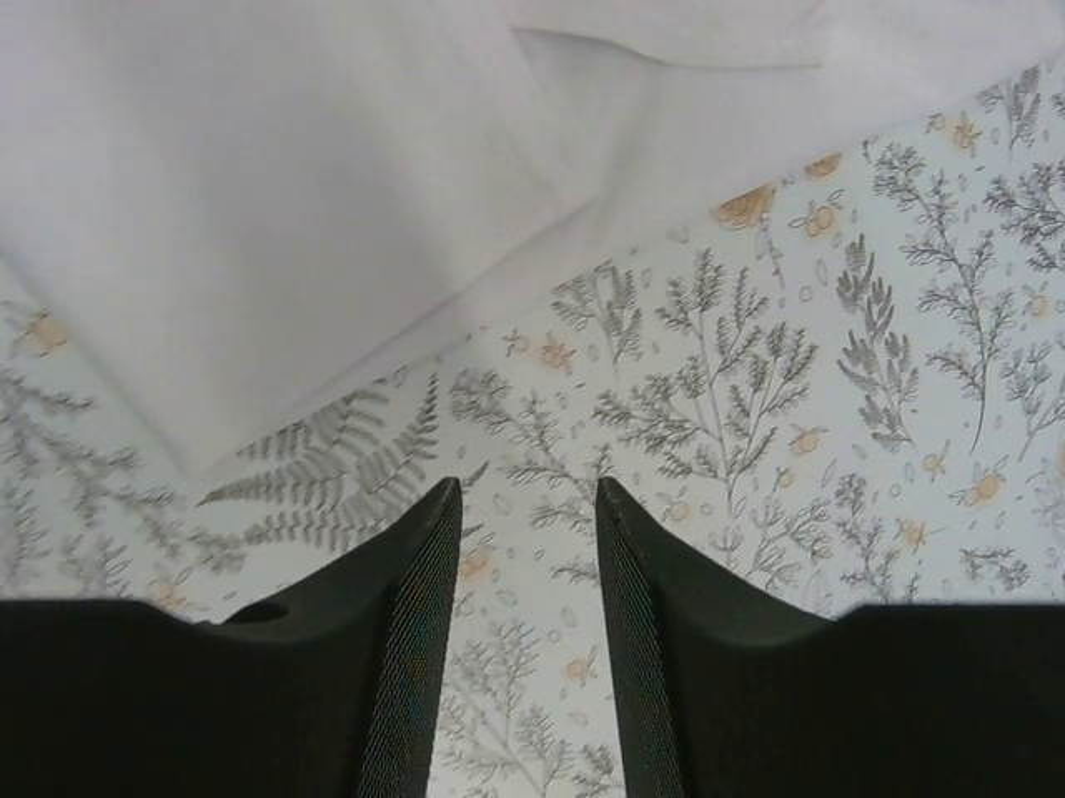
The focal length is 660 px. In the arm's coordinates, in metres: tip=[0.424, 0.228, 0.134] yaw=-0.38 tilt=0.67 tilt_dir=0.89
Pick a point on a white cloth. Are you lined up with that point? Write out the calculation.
White cloth: pixel (674, 32)
Going straight down, the gripper lands at: (464, 387)
Error right in the picture ≈ 0.080 m
Error up in the picture ≈ 0.132 m
Picture right, in the arm's axes = (cos(yaw), sin(yaw)) = (cos(-0.38), sin(-0.38)) = (0.929, -0.371)
Picture up, in the arm's axes = (-sin(yaw), cos(yaw)) = (0.371, 0.929)
Move = error right × picture right + error up × picture up = 0.080 × (0.929, -0.371) + 0.132 × (0.371, 0.929) = (0.123, 0.093) m
Goal = tip + move = (0.424, 0.228) + (0.123, 0.093) = (0.547, 0.321) m
Distance to move = √(0.123² + 0.093²) = 0.154 m
Lined up (within 0.02 m)? 0.154 ≥ 0.02, so no
